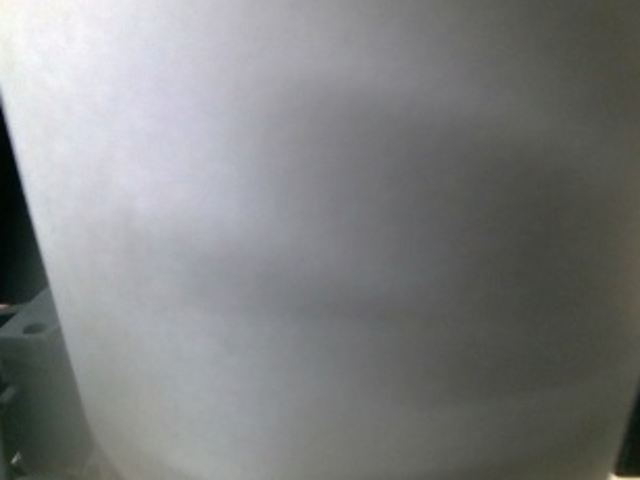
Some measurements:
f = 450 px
camera depth of the surface at (17, 341) = 63 millimeters
3D distance between the surface at (17, 341) and the surface at (442, 322) = 60 millimeters
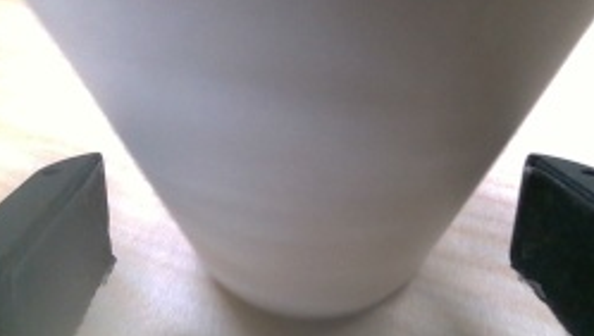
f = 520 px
camera depth of the surface at (506, 263) = 124 millimeters
3D distance between the surface at (242, 272) and the surface at (320, 280) = 16 millimeters
